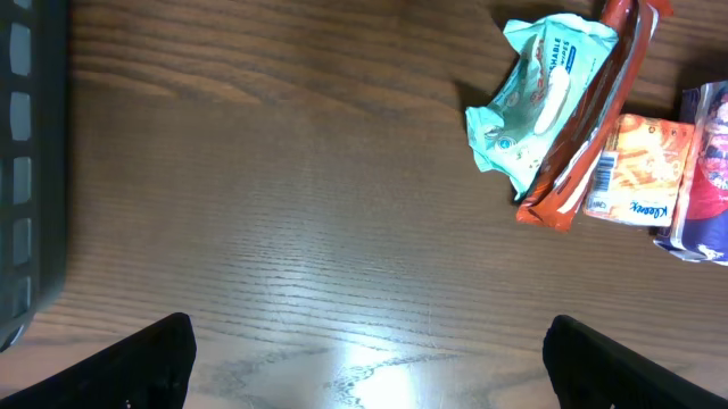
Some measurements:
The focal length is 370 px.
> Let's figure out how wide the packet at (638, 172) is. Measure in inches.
2.1 inches
